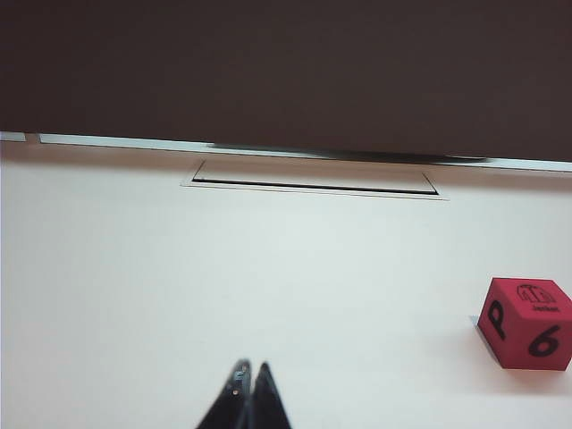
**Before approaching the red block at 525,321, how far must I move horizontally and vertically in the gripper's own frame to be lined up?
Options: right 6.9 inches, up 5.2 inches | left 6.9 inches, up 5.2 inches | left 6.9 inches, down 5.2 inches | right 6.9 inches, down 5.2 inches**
right 6.9 inches, down 5.2 inches

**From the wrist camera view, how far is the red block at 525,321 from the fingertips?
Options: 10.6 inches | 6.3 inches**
10.6 inches

